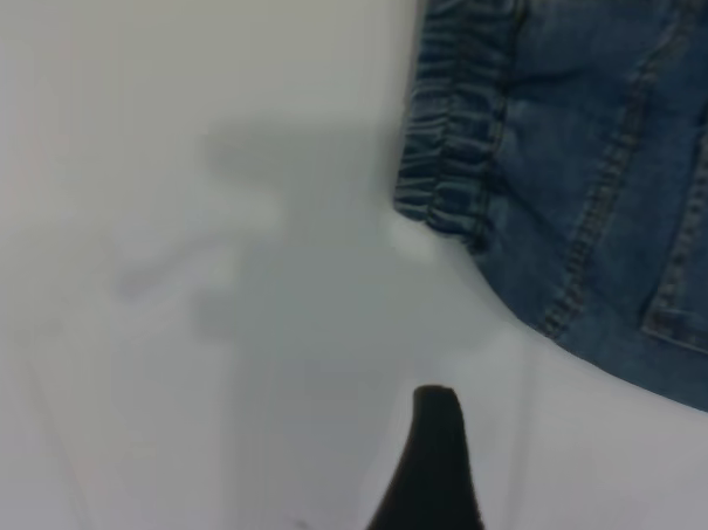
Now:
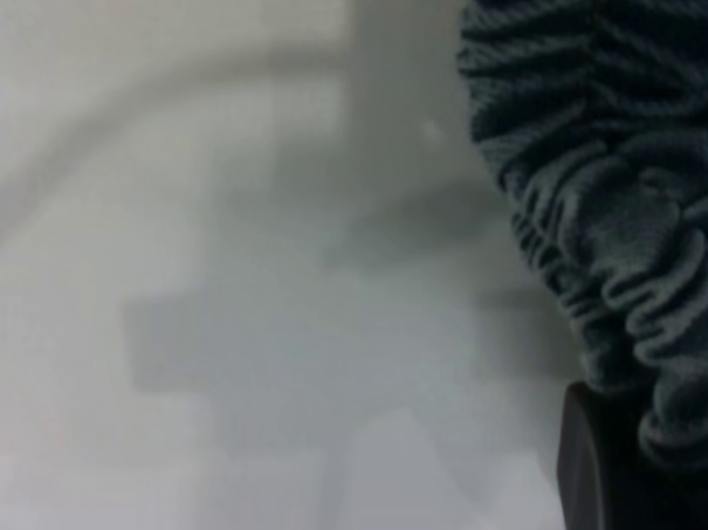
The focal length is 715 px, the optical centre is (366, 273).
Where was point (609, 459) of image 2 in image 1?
on the gripper
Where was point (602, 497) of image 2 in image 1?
on the gripper
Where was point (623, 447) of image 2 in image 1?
on the gripper
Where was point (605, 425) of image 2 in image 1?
on the gripper
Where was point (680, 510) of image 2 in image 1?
on the gripper
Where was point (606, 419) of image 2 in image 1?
on the gripper
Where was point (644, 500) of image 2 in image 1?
on the gripper
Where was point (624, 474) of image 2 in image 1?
on the gripper
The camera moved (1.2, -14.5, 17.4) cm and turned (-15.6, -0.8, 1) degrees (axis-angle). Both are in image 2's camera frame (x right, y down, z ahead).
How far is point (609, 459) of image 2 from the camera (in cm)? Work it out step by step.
In image 1: it moves with the camera, so can't triangulate
Estimated depth ~ 10.1 cm
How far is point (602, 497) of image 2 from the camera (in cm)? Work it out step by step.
In image 1: it moves with the camera, so can't triangulate
Estimated depth ~ 9.3 cm
